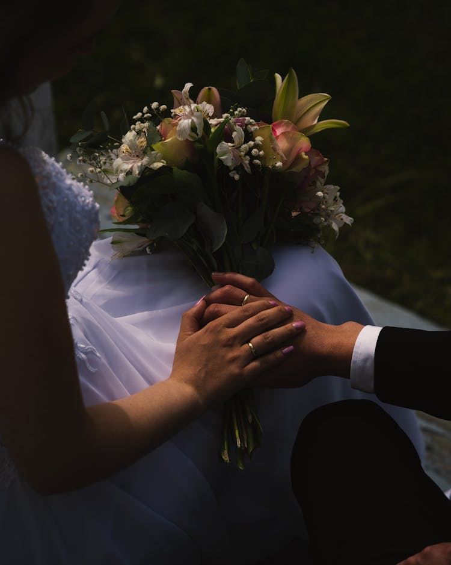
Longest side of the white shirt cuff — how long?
Approximately 0.07 m.

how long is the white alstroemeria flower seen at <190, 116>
Approximately 0.06 m.

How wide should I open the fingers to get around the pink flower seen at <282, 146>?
Approximately 0.07 m.

